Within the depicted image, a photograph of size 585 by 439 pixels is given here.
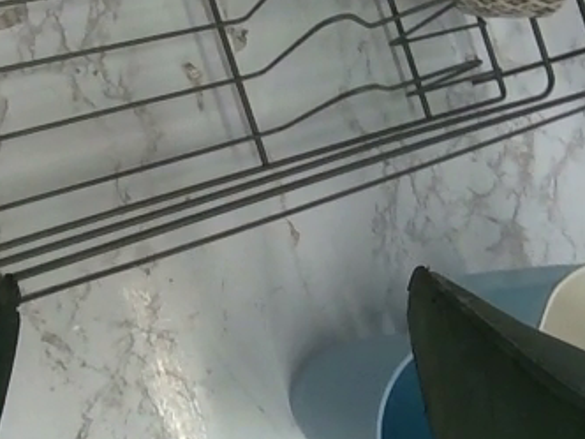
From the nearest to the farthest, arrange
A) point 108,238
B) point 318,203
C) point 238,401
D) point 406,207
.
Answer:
point 108,238
point 238,401
point 318,203
point 406,207

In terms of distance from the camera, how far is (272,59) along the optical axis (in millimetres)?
383

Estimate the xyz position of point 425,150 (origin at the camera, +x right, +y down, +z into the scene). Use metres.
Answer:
(0.079, -0.041, 0.424)

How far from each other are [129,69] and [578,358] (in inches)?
11.42

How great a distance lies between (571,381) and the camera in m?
0.091

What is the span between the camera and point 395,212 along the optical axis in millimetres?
409

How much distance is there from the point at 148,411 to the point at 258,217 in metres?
0.114

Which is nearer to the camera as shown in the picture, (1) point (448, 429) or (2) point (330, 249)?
(1) point (448, 429)

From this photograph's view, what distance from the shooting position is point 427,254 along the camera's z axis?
0.417 metres

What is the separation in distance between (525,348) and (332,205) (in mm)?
290

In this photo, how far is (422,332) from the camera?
0.143 m

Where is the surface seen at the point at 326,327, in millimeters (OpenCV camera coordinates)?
(18, 58, 381)

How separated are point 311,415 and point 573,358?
0.251 meters

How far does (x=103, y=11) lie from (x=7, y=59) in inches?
2.17

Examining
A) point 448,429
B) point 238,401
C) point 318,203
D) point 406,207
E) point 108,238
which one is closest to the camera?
point 448,429

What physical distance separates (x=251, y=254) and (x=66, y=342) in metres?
0.105

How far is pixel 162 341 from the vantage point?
338 millimetres

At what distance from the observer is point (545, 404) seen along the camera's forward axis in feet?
0.296

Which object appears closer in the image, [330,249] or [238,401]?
[238,401]

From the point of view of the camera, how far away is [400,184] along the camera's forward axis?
16.29 inches

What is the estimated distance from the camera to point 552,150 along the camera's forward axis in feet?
1.547

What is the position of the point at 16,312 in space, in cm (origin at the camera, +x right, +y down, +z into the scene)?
(-5.9, 2.0, 14.3)

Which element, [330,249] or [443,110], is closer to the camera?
[330,249]
